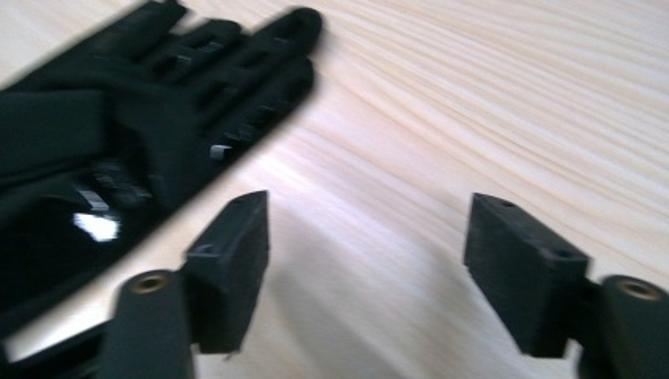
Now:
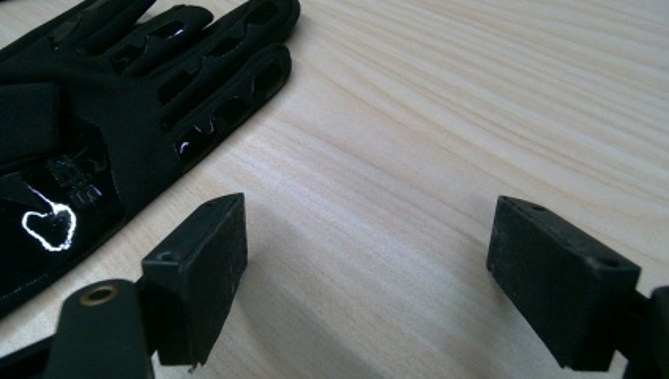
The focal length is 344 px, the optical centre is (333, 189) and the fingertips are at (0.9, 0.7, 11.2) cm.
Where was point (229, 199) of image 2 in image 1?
[255, 196]
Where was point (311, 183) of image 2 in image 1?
[336, 190]
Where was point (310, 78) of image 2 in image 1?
[335, 91]
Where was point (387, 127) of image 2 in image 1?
[406, 139]
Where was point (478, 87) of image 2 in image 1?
[490, 103]
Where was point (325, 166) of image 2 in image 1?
[350, 175]
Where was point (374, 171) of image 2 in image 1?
[394, 179]
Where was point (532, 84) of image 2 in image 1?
[539, 101]
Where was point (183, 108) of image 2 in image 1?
[217, 115]
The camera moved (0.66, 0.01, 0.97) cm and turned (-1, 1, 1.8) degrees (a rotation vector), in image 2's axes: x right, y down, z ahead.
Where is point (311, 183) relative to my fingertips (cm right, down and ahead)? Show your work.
In image 1: (336, 190)
Lens distortion: small
Without the rotation = (336, 190) rotated by (1, -1, -1.8) degrees = (330, 184)
Disparity in x = 330 - 311 = 19 px
Pixels from centre = 330 - 333 = -3 px
Depth = (focal length * move right - pixels from centre * move ahead) / disparity = (344 * 0.66 - (-3) * 0.97) / 19 = (227.04 - (-2.91)) / 19 = 229.95 / 19 = 12.1 cm
Right of the camera = (x - centre x) * depth / focal length = (311 - 333) * 12.1 / 344 = -0.8 cm
Down from the camera = (y - centre y) * depth / focal length = (183 - 189) * 12.1 / 344 = -0.2 cm
Offset = (right, down, depth) - fingertips = (-0.8, -0.2, 12.1) - (0.9, 0.7, 11.2) = (-1.7, -0.9, 0.9) cm
Would closing now pinch that exact spot? maybe
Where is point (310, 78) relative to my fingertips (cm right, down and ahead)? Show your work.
In image 1: (335, 91)
Lens distortion: small
Without the rotation = (335, 91) rotated by (1, -1, -1.8) degrees = (326, 85)
Disparity in x = 326 - 310 = 16 px
Pixels from centre = 326 - 333 = -7 px
Depth = (focal length * move right - pixels from centre * move ahead) / disparity = (344 * 0.66 - (-7) * 0.97) / 16 = (227.04 - (-6.79)) / 16 = 233.83 / 16 = 14.6 cm
Right of the camera = (x - centre x) * depth / focal length = (310 - 333) * 14.6 / 344 = -1.0 cm
Down from the camera = (y - centre y) * depth / focal length = (78 - 189) * 14.6 / 344 = -4.7 cm
Offset = (right, down, depth) - fingertips = (-1.0, -4.7, 14.6) - (0.9, 0.7, 11.2) = (-1.9, -5.4, 3.4) cm
Would closing now pinch that exact spot? no
